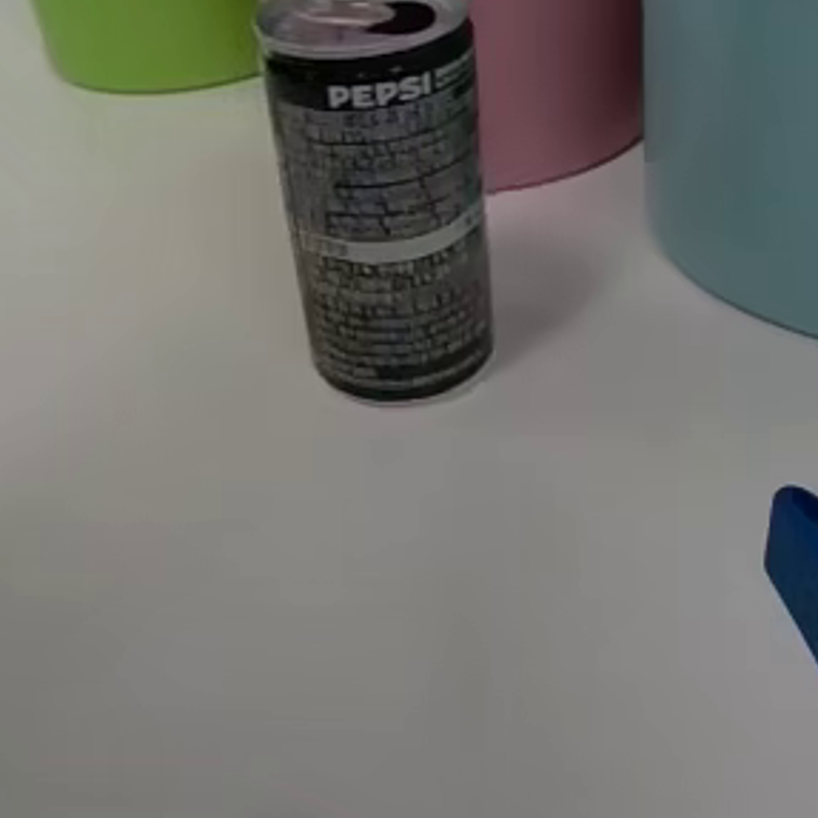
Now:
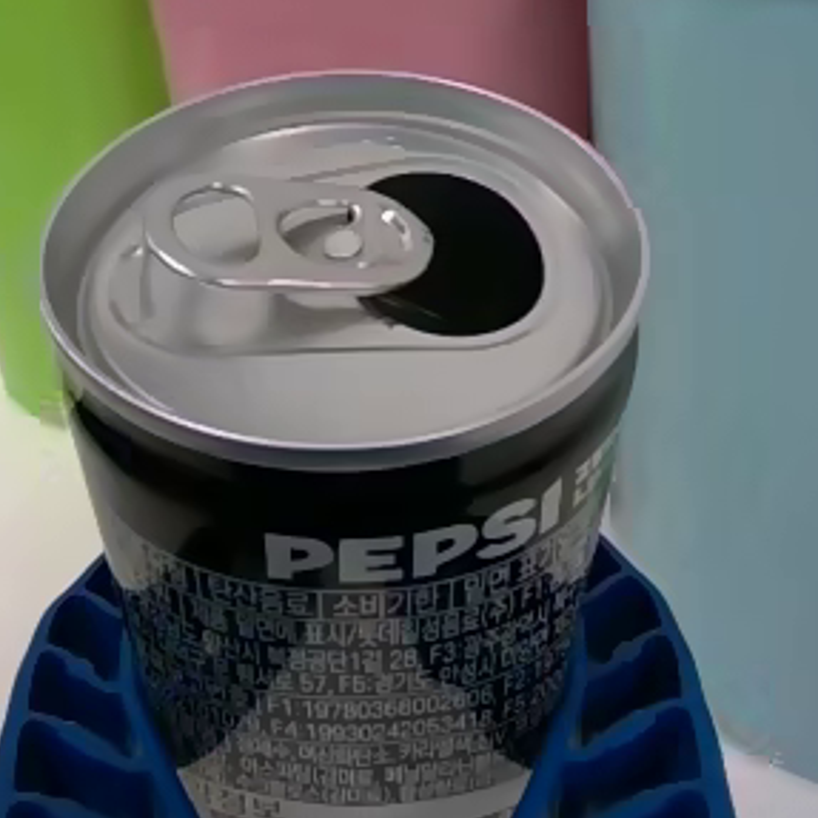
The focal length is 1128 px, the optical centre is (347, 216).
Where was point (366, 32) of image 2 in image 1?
out of view
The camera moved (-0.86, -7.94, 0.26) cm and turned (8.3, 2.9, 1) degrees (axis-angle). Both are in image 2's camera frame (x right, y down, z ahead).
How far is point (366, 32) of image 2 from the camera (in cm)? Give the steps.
In image 1: out of view, so can't triangulate
Depth by eye ≈ 31.1 cm
